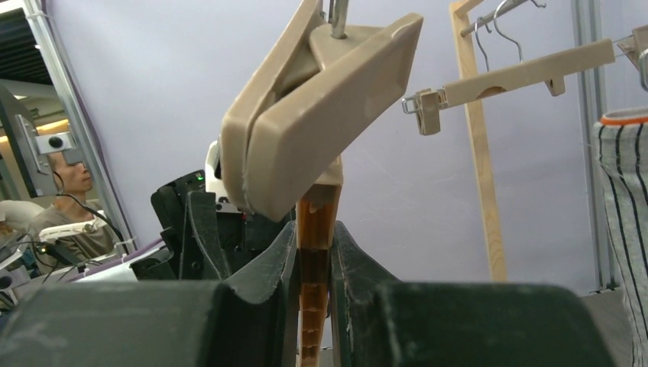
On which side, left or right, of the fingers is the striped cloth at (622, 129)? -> From what I can see, right.
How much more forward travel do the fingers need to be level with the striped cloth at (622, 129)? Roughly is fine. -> Still 3cm.
